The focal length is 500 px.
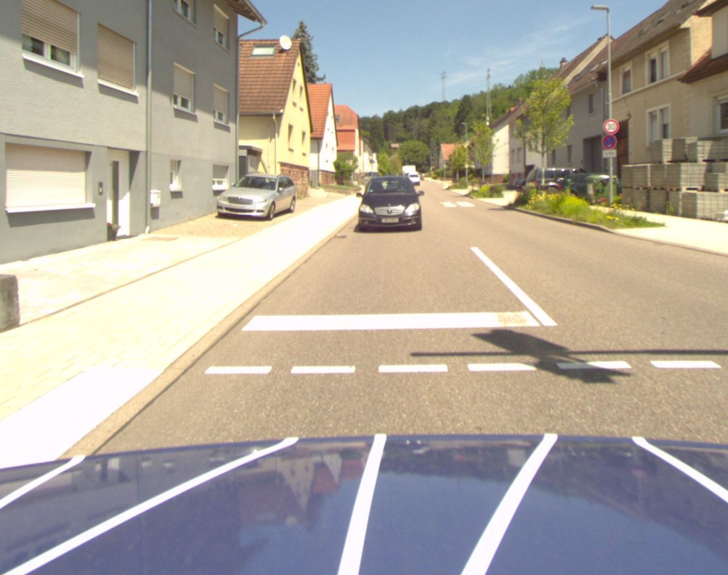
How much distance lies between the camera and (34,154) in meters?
8.81

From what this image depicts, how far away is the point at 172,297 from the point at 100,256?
4.03 m

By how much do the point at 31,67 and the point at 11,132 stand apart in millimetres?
1314

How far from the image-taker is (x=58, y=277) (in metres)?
8.28

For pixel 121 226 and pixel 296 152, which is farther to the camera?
pixel 296 152

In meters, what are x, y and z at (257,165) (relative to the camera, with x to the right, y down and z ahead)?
(-5.48, -6.31, 25.38)

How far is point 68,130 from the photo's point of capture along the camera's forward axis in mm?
9430

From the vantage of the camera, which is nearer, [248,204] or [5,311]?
[5,311]

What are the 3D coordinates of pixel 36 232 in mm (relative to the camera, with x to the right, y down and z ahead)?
(-5747, -1023, 9035)

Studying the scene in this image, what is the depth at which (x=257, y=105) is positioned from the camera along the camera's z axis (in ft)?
82.5

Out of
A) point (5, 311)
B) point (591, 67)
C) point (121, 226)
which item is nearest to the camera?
point (5, 311)

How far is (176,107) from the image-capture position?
1403 centimetres

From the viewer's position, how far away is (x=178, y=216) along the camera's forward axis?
14337 millimetres

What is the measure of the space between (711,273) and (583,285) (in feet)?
8.33

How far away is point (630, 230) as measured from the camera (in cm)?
1268

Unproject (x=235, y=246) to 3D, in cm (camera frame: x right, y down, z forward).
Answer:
(-299, -102, 1190)

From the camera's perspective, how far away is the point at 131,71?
37.2 ft

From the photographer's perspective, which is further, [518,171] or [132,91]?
[518,171]

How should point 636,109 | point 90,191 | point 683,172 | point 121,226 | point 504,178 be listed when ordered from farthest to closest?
point 504,178
point 636,109
point 683,172
point 121,226
point 90,191

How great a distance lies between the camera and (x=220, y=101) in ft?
56.2

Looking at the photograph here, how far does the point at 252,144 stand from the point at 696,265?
21638 millimetres

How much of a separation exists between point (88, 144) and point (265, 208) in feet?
20.4

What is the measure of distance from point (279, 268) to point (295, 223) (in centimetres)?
760
